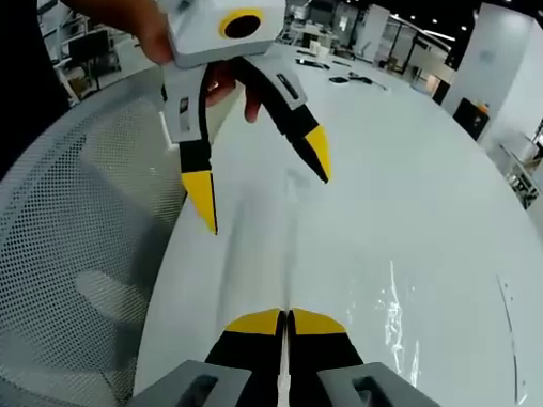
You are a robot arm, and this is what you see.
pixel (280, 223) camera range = 27.8 cm.
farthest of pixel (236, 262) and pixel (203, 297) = Pixel (236, 262).
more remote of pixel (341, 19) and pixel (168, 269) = Pixel (341, 19).
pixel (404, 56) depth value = 417.3 cm.
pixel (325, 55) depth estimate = 101.9 cm.
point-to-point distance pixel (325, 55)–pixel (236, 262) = 122.3 cm.
